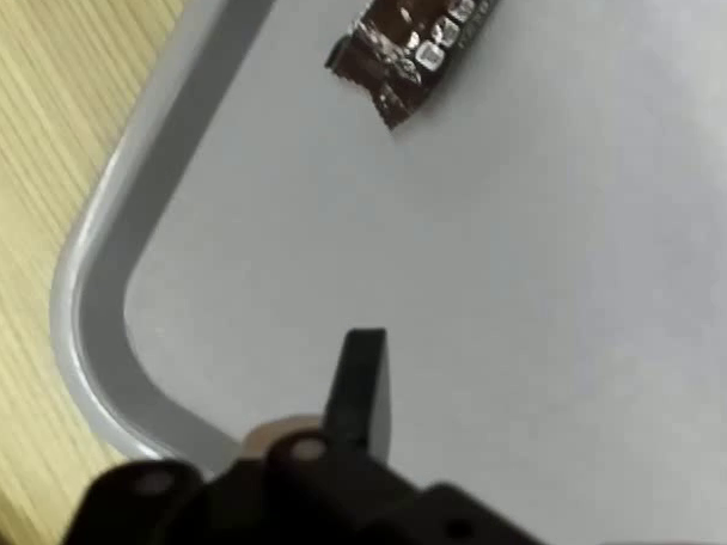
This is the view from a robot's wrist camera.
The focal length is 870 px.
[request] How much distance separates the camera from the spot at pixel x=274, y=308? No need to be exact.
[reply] Around 32 cm
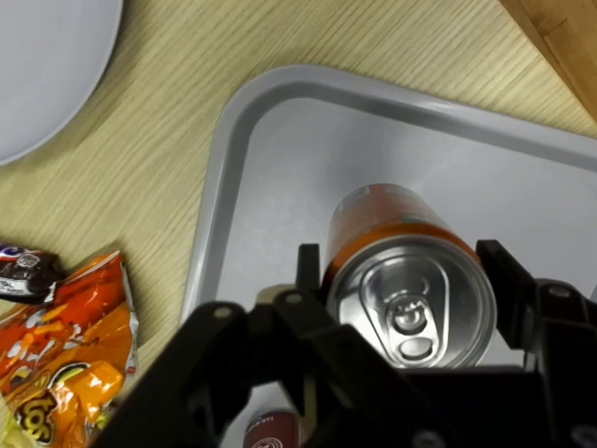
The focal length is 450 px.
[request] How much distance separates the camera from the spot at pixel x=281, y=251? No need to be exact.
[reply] Around 32 cm
